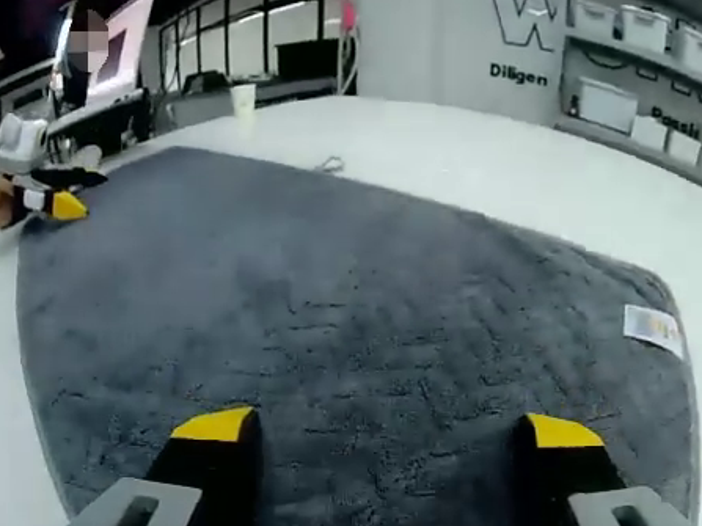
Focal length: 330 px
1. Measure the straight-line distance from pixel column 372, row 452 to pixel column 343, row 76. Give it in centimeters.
~293.5 cm.
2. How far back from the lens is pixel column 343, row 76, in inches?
~99.4 in.
